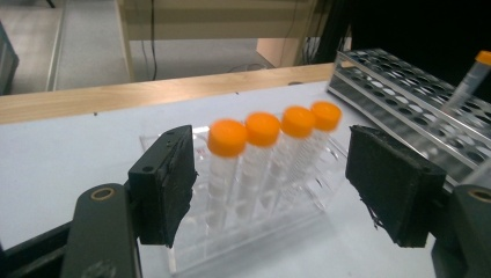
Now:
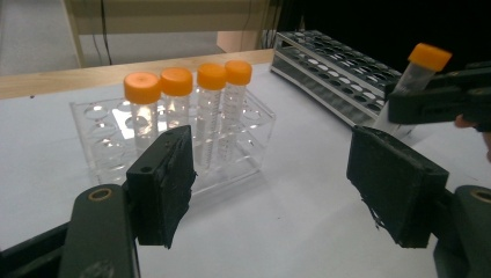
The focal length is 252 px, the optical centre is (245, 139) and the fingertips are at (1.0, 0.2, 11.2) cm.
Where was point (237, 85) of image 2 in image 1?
[322, 131]
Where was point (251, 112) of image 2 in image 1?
[324, 152]
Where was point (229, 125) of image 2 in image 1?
[304, 169]
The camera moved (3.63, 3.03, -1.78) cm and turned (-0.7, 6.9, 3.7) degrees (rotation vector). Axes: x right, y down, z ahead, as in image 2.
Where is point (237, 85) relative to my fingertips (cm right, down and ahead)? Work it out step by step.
In image 1: (322, 131)
Lens distortion: small
Corrected for the turn = (322, 131) rotated by (0.7, -6.9, -3.7) degrees = (289, 124)
Disparity in x = 289 - 237 = 52 px
Pixels from centre = 289 - 245 = 44 px
Depth = (focal length * move right - pixels from centre * move ahead) / disparity = (252 * 3.63 - 44 * (-1.78)) / 52 = (914.76 - (-78.32)) / 52 = 993.08 / 52 = 19.1 cm
Right of the camera = (x - centre x) * depth / focal length = (237 - 245) * 19.1 / 252 = -0.6 cm
Down from the camera = (y - centre y) * depth / focal length = (85 - 139) * 19.1 / 252 = -4.1 cm
Offset = (right, down, depth) - fingertips = (-0.6, -4.1, 19.1) - (1.0, 0.2, 11.2) = (-1.6, -4.3, 7.9) cm
Between the fingers? no
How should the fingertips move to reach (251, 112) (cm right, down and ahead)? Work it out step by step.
In image 1: (324, 152)
Lens distortion: small
Corrected for the turn = (324, 152) rotated by (0.7, -6.9, -3.7) degrees = (292, 145)
Disparity in x = 292 - 251 = 41 px
Pixels from centre = 292 - 245 = 47 px
Depth = (focal length * move right - pixels from centre * move ahead) / disparity = (252 * 3.63 - 47 * (-1.78)) / 41 = (914.76 - (-83.66)) / 41 = 998.42 / 41 = 24.4 cm
Right of the camera = (x - centre x) * depth / focal length = (251 - 245) * 24.4 / 252 = 0.6 cm
Down from the camera = (y - centre y) * depth / focal length = (112 - 139) * 24.4 / 252 = -2.6 cm
Offset = (right, down, depth) - fingertips = (0.6, -2.6, 24.4) - (1.0, 0.2, 11.2) = (-0.4, -2.8, 13.2) cm
Between the fingers? no
